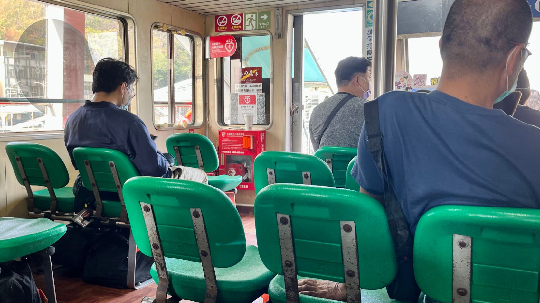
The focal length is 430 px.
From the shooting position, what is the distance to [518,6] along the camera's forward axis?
105cm

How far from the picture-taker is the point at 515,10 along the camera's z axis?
1.05 meters

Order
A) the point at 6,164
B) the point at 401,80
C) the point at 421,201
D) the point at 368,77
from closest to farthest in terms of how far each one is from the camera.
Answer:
the point at 421,201 < the point at 368,77 < the point at 6,164 < the point at 401,80

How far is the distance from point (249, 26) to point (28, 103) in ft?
8.73

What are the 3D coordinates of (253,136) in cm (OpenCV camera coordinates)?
(-20, -18, 522)

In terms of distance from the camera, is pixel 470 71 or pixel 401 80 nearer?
pixel 470 71

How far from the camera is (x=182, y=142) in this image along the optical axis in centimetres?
359

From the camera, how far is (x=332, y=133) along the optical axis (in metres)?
2.72

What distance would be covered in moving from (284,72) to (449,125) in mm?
4242

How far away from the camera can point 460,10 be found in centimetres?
110

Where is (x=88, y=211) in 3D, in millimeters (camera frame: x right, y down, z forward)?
(-1189, 397, 2890)

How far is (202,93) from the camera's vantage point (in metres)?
5.68

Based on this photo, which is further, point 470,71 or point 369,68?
point 369,68

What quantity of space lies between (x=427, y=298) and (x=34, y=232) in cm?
178

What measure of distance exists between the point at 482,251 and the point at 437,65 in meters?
3.92

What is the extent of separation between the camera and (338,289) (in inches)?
52.8

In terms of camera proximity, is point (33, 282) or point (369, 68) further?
point (369, 68)

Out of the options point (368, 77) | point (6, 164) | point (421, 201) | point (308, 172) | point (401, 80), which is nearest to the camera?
point (421, 201)

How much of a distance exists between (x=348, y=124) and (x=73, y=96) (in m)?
2.71

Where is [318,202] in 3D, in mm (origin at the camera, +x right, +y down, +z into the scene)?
(119, 125, 1066)

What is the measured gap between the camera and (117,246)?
2940mm

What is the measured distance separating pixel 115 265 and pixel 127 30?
273 cm

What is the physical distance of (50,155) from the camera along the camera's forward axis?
2.82m
